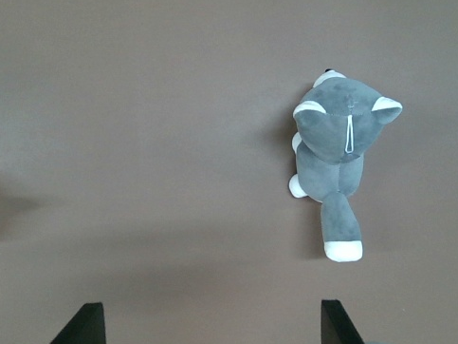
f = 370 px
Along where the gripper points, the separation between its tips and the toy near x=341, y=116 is 31 cm.
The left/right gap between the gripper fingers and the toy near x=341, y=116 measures 15 cm right.
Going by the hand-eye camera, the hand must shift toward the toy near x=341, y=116 up.
